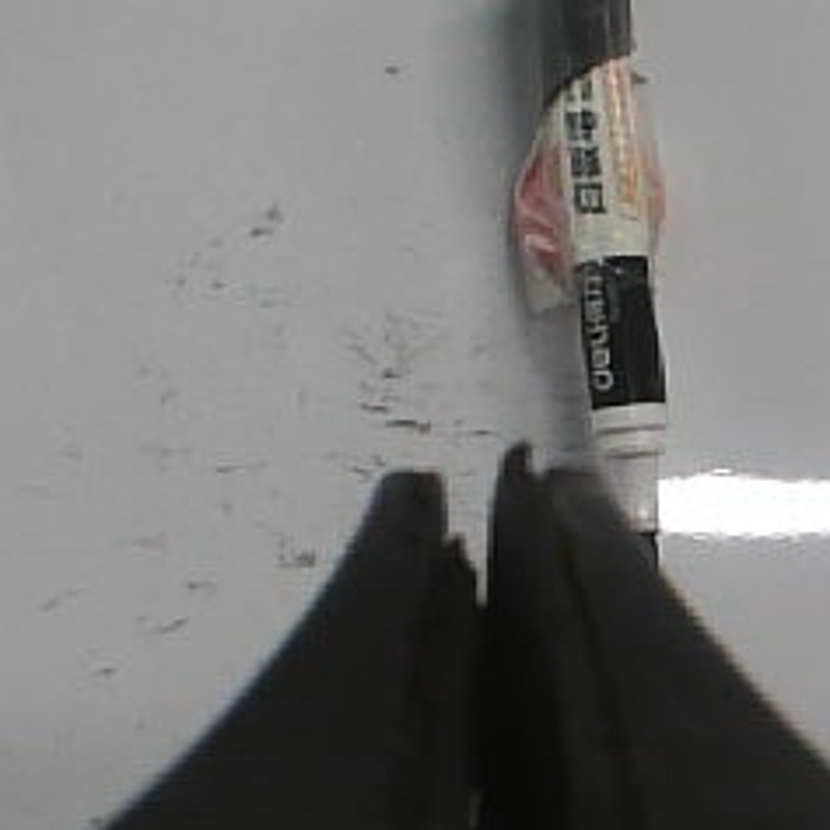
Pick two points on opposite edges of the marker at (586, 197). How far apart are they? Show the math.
Physical span ≈ 2.9 cm
Edges: (516, 197), (663, 197)
Span in the image = 663 - 516 = 147 px
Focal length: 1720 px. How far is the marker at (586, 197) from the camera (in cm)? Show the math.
Distance = focal length * physical span / span in the image = 1720 * 2.9 / 147 = 33.9 cm
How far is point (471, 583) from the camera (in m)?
0.114
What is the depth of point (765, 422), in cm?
34.2
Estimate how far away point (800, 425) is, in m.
0.342
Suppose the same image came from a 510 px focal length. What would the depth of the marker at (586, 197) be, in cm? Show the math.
Distance = focal length * physical span / span in the image = 510 * 2.9 / 147 = 10.1 cm
